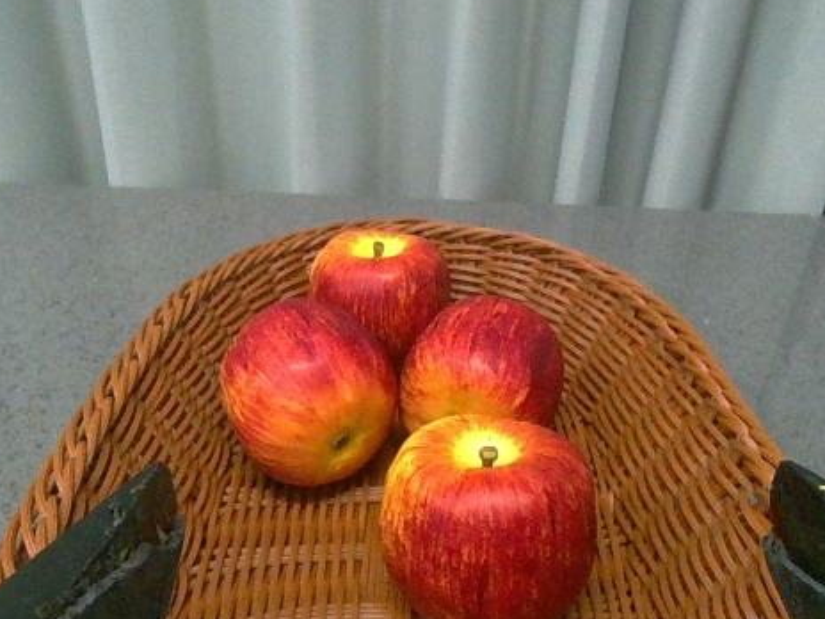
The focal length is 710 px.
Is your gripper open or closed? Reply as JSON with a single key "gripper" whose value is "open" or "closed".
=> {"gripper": "open"}
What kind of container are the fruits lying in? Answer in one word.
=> Basket
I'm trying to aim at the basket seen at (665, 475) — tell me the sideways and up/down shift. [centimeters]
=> right by 9.3 and down by 12.0
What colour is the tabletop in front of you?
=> Speckled grey
